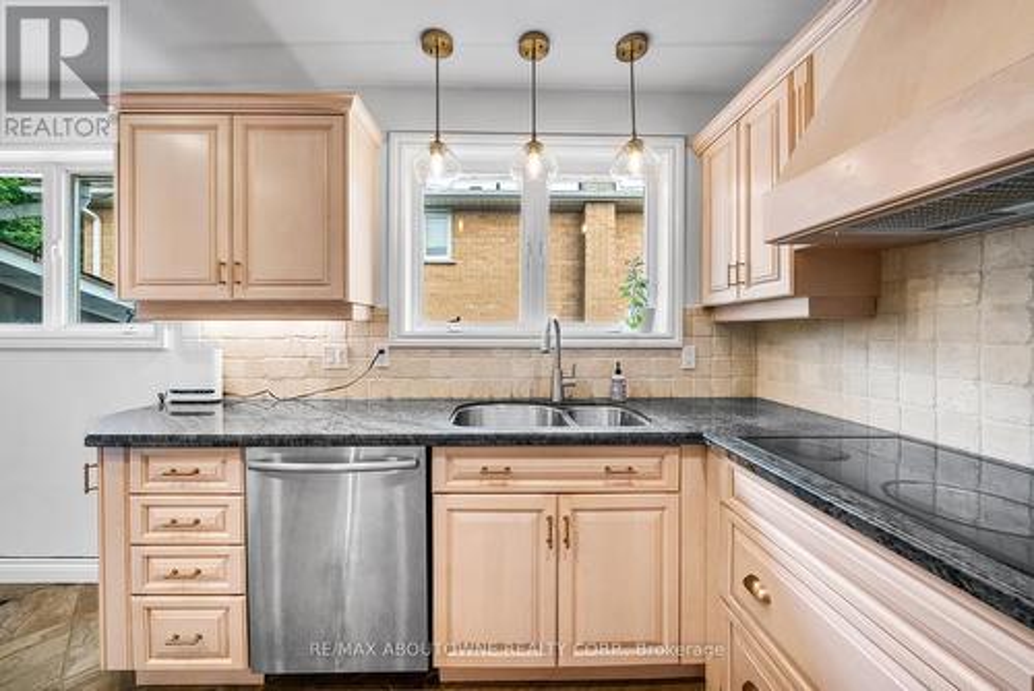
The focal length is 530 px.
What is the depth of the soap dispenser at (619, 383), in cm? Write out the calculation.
Opposite edges: (618, 360), (618, 402)
True span ~ 19.4 cm
Span in the image = 402 - 360 = 42 px
Depth = focal length * true span / span in the image = 530 * 19.4 / 42 = 244.8 cm
